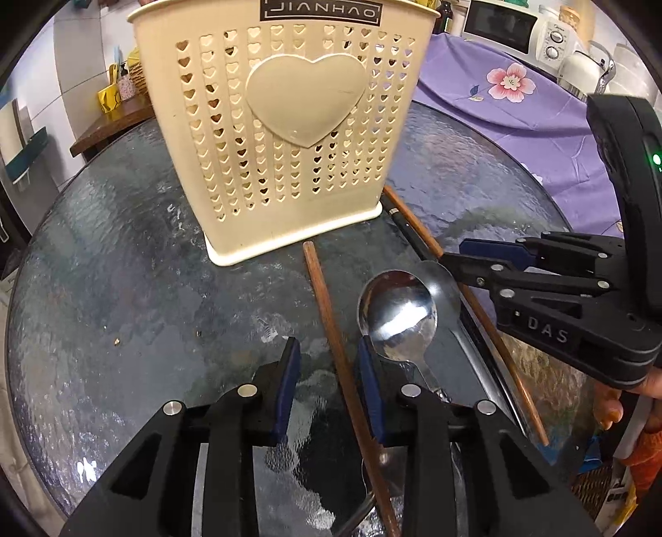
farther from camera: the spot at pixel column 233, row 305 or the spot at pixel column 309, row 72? spot at pixel column 233, row 305
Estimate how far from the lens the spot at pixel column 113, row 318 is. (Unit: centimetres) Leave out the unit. 12.8
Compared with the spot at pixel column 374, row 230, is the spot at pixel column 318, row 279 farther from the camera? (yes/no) no
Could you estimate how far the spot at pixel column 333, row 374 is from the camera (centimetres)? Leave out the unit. 12.6
